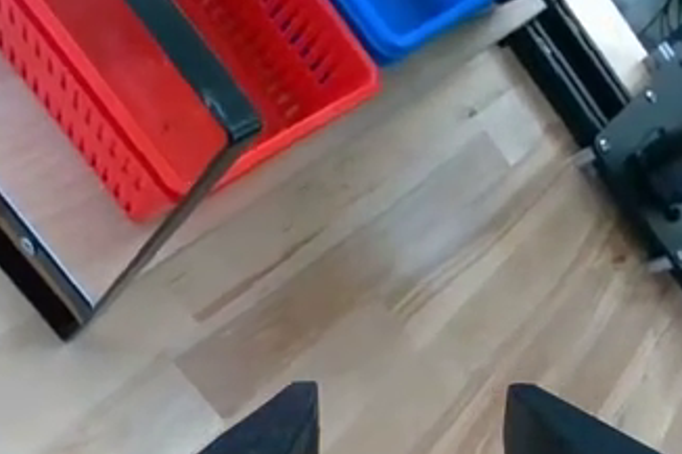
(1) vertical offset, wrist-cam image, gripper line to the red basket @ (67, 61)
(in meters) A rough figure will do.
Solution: 0.05 metres up
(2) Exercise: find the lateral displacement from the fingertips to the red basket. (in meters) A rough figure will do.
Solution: 0.11 metres to the left
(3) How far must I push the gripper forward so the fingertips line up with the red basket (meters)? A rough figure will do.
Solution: 0.13 metres
